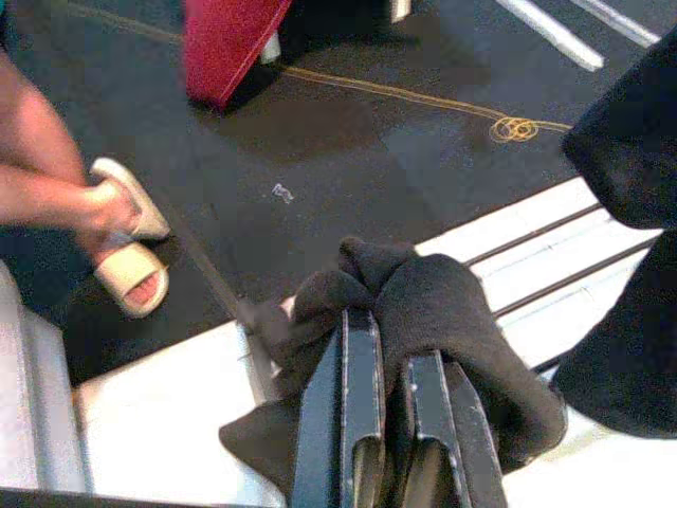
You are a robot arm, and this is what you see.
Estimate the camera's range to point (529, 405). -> 3.8in
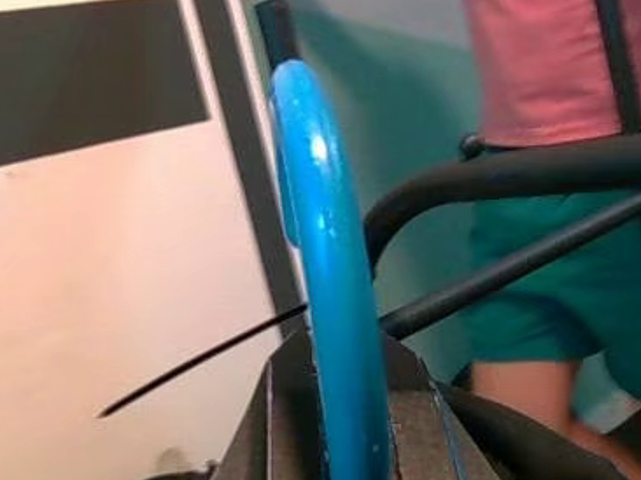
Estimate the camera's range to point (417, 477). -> 2.9in
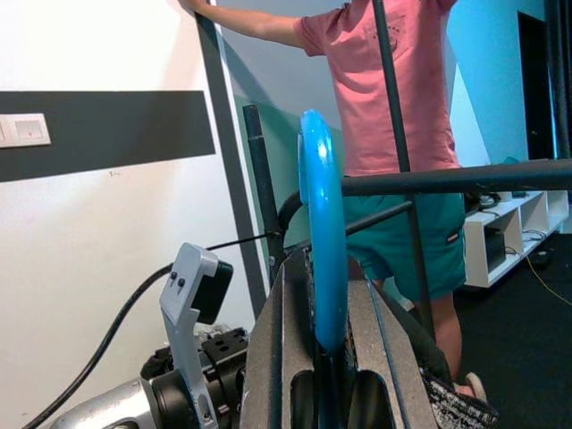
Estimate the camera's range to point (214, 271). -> 8.6in
